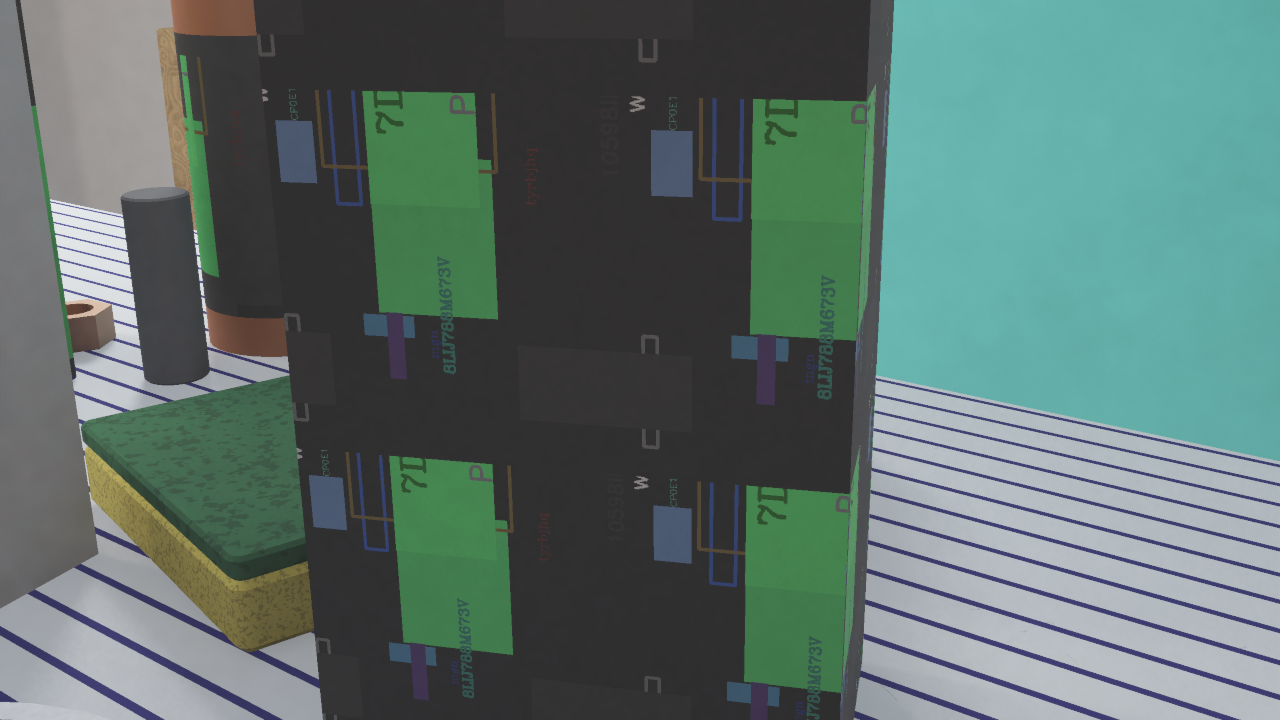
Give the depth of the cylinder located at <165, 284> relative to the camera. Use centimetres. Digits only.
Answer:
46
Give the depth of the surface at <205, 465> relative to the camera. Use centimetres. Digits only.
Answer:
34
Give the depth of the surface at <398, 198> relative to the camera. Use centimetres. Digits only.
Answer:
22
Give the depth of the surface at <852, 658> relative to the camera. Use centimetres. Digits only.
Answer:
26
